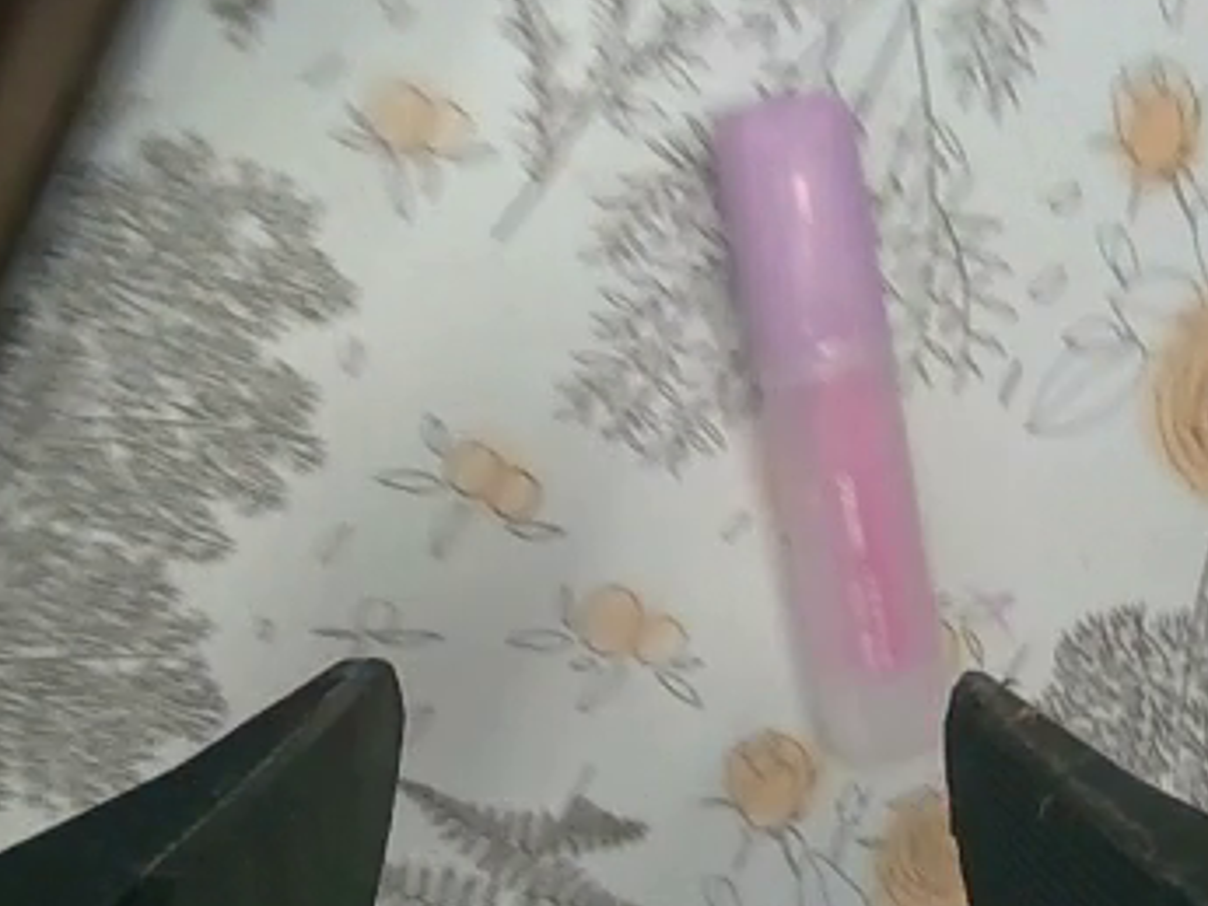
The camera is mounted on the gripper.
<question>Please check if the purple highlighter at (x=789, y=169)'s width goes beyond 1 centimetre. (Y/N)</question>
<answer>Y</answer>
<question>What is the longest measurement of the purple highlighter at (x=789, y=169)? Measure in cm.</question>
<answer>11.7 centimetres</answer>
